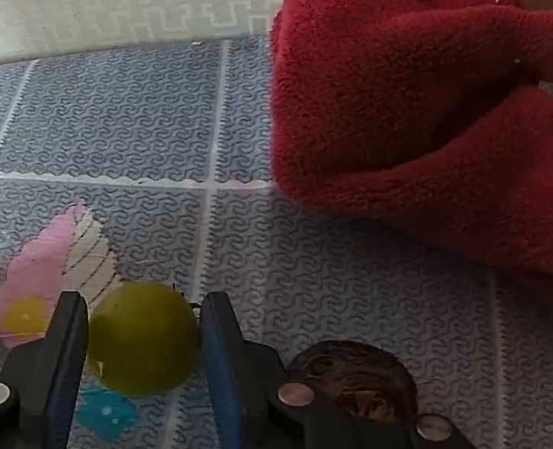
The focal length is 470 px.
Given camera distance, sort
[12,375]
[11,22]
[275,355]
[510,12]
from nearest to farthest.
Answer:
[12,375] < [275,355] < [510,12] < [11,22]

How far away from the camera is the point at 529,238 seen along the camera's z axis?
126 millimetres

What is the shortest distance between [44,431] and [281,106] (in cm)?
11.1

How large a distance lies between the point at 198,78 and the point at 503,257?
15.0 centimetres

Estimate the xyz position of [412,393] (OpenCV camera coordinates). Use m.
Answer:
(0.039, 0.045, 0.117)

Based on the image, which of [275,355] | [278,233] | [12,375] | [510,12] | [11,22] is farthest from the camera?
[11,22]

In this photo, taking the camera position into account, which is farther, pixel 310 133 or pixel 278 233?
pixel 278 233

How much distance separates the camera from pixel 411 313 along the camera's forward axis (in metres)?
0.149

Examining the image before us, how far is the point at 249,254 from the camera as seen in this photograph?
16.0 centimetres

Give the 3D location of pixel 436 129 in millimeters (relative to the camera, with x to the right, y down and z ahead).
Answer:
(49, -27, 133)

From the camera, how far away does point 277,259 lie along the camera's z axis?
0.158 m

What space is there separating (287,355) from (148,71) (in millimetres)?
145

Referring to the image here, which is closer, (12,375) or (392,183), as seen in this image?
(12,375)

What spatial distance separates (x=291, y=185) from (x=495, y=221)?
6.5cm

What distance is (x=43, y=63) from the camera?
0.213 metres

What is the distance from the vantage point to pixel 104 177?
0.583 ft

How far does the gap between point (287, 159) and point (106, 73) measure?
11.9cm

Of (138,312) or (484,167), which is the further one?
(484,167)

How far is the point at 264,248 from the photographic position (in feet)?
0.527

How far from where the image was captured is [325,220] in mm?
168

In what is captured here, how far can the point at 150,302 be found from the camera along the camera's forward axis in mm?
107

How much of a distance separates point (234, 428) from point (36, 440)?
0.115ft

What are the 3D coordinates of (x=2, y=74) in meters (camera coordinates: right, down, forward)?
(-0.144, -0.081, 0.210)
